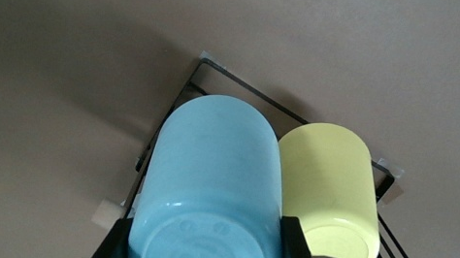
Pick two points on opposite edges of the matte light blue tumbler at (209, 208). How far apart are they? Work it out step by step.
True size ≈ 5.3 cm
Edges: (138, 208), (280, 208)
Size in the image = 280 − 138 = 142 px
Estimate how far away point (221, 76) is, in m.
0.352
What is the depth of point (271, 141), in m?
0.183
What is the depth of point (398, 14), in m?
0.338
